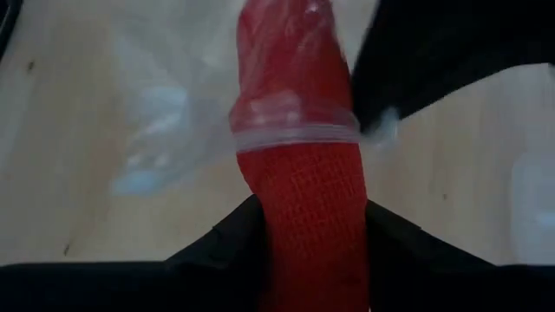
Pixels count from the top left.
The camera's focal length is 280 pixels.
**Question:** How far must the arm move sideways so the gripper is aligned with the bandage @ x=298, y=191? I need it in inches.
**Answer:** left 0.2

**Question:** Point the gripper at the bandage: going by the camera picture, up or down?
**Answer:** up

